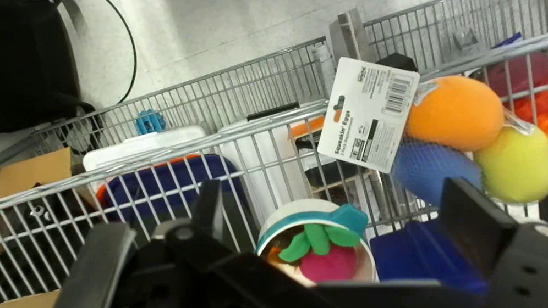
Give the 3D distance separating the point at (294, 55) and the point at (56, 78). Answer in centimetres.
63.3
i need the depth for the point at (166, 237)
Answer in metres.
0.112
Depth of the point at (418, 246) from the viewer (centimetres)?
40.4
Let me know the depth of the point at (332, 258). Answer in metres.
0.422
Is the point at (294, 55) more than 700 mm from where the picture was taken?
yes
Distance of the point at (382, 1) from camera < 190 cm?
yes
